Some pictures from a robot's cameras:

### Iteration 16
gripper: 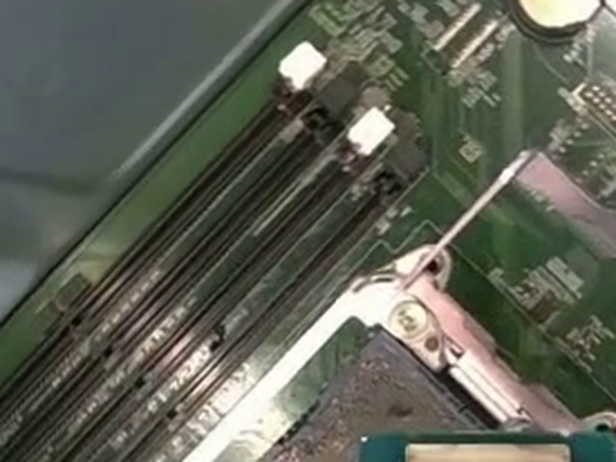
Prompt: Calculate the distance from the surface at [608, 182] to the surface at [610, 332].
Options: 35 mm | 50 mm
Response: 35 mm

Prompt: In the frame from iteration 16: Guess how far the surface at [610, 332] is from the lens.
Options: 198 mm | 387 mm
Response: 198 mm


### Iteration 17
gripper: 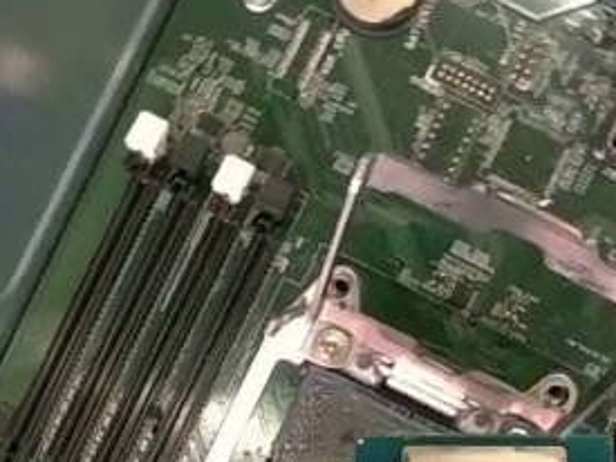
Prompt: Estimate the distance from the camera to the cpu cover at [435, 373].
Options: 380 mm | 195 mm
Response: 195 mm

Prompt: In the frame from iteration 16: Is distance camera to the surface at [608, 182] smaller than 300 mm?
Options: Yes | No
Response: Yes

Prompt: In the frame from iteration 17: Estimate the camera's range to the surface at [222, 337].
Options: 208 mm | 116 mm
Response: 208 mm

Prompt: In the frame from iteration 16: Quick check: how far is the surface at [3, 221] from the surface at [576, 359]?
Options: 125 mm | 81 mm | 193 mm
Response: 125 mm

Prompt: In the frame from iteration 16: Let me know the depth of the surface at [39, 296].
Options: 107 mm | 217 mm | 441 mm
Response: 217 mm

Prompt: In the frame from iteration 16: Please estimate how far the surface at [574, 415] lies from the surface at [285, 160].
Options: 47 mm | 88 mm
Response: 88 mm

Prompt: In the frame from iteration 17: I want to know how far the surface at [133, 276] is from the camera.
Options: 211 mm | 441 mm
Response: 211 mm

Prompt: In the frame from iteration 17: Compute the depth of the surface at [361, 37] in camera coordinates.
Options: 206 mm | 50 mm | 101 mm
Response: 206 mm

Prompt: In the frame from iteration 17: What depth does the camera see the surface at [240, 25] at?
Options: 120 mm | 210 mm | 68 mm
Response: 210 mm

